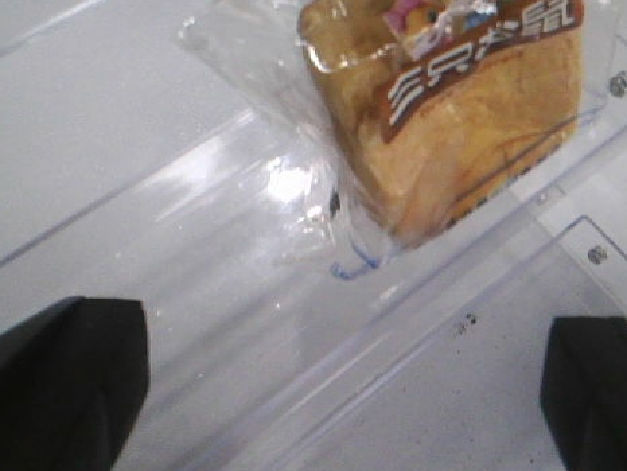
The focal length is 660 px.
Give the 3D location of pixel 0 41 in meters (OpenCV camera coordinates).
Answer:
(-0.176, -0.110, 0.383)

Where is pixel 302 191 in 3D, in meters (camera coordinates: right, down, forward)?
(-0.006, -0.023, 0.341)

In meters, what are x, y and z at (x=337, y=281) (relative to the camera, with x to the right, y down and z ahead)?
(0.012, 0.023, 0.322)

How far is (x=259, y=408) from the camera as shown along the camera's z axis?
0.983ft

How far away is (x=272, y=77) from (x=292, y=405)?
0.602ft

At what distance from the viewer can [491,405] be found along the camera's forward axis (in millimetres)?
298

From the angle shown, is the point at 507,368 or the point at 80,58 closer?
the point at 507,368

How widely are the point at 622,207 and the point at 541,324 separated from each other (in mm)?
78

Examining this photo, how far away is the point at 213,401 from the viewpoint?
301mm

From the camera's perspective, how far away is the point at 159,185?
34.3 centimetres

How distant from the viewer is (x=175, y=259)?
328 mm

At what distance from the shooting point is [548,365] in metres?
0.10

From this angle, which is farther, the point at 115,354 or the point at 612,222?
the point at 612,222

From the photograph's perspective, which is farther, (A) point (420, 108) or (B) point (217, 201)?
(B) point (217, 201)

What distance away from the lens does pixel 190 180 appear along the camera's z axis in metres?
0.34

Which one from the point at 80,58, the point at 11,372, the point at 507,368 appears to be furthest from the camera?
the point at 80,58

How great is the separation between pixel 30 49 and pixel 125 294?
0.16m

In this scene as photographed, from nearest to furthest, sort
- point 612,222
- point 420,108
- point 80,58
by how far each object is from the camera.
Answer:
point 420,108 → point 612,222 → point 80,58

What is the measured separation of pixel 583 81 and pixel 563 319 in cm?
12.5

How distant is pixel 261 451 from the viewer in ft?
0.96

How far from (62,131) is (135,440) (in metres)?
0.17

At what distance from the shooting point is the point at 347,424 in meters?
0.30

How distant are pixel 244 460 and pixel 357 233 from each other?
13.9cm
